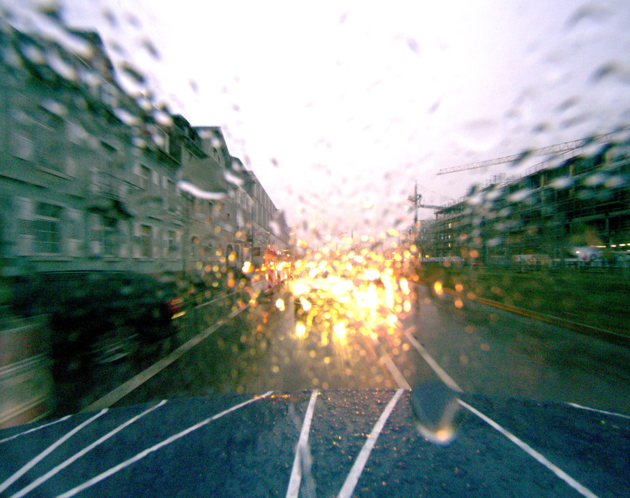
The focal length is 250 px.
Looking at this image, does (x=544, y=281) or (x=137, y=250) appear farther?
(x=544, y=281)

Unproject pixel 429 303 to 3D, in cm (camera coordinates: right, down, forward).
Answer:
(455, 218, 979)

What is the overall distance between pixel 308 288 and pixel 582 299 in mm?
13061

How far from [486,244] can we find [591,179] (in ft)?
75.7

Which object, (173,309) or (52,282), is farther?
(52,282)

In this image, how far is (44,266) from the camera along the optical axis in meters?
9.34

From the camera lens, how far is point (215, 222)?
2596 centimetres

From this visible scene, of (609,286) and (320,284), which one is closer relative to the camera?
(320,284)

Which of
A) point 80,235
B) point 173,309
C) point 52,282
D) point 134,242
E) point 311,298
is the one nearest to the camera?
point 173,309

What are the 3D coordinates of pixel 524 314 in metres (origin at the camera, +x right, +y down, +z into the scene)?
(6.13, 1.92, 7.20)

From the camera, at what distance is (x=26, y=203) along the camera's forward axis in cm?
883

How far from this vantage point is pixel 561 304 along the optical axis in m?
9.29

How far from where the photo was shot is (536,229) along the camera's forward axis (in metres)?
49.9

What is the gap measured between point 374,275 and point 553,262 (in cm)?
4448

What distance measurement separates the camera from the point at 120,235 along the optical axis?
1307 cm

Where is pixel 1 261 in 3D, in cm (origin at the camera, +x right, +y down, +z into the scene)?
(-1005, 41, 812)

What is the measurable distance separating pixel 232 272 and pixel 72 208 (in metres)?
21.9

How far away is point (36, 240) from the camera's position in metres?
9.13

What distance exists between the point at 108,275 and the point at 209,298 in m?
5.02

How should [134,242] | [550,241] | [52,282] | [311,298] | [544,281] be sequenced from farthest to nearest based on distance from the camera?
[550,241], [544,281], [134,242], [52,282], [311,298]

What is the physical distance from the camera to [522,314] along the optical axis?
7247 mm

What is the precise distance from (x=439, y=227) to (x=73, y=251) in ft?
73.7

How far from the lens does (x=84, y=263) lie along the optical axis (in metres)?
11.0
